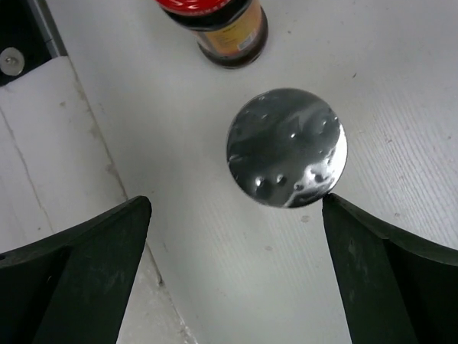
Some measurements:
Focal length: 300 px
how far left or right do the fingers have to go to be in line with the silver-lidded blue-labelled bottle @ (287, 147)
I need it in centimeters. right 2.4 cm
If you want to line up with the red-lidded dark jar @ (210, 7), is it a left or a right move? left
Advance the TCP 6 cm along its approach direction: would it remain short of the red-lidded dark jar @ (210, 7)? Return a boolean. true
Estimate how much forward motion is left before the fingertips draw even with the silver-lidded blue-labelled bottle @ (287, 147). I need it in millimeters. 14 mm
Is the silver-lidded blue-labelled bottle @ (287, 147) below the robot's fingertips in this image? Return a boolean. false
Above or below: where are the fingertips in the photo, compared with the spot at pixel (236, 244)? above
